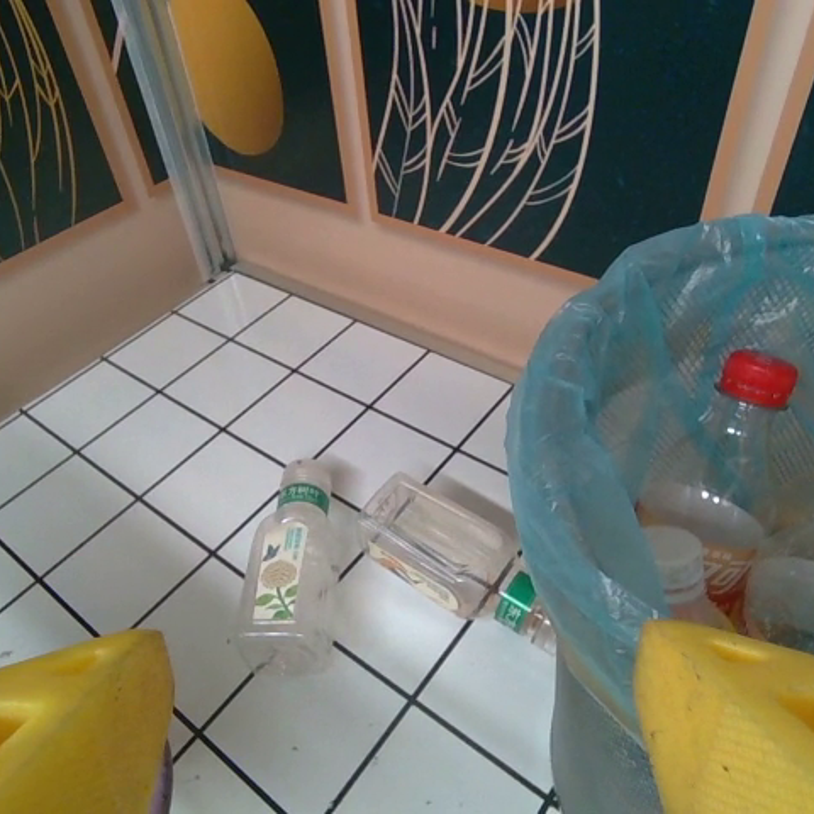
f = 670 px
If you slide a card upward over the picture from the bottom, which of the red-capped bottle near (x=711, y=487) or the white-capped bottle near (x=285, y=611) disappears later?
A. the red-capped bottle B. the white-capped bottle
A
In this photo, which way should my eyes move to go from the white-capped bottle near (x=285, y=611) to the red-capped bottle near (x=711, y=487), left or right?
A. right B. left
A
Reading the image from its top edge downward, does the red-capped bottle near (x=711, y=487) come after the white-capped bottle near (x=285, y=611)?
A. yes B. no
B
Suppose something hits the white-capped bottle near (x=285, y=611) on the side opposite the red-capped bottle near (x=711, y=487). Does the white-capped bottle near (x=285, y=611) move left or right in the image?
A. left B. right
B
